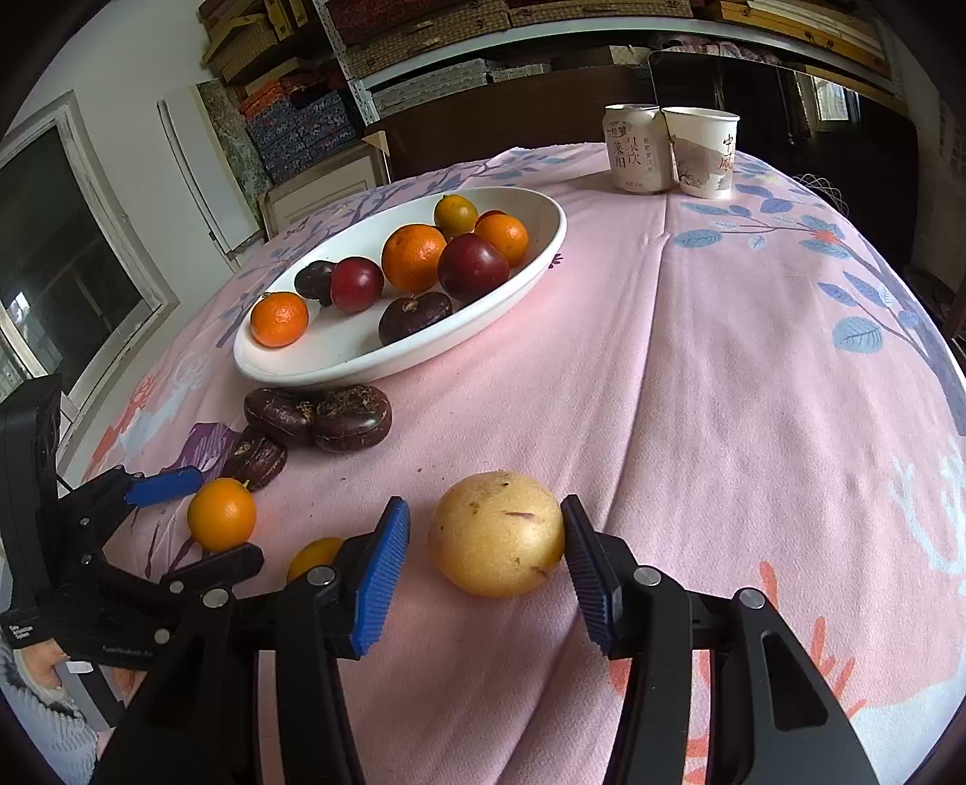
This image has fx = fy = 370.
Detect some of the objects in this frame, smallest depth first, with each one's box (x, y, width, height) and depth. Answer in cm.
yellow potato: [429, 471, 136, 126], 9.8 cm
dark brown water chestnut: [312, 385, 80, 68], 16.1 cm
dark brown water chestnut: [244, 388, 70, 58], 16.7 cm
dark brown water chestnut: [220, 426, 67, 66], 16.8 cm
dark brown water chestnut: [379, 292, 74, 53], 18.2 cm
white paper cup: [663, 107, 77, 92], 21.1 cm
white oval plate: [234, 187, 332, 201], 22.7 cm
white paper cup: [603, 104, 71, 90], 24.6 cm
dark brown water chestnut: [294, 260, 42, 47], 25.4 cm

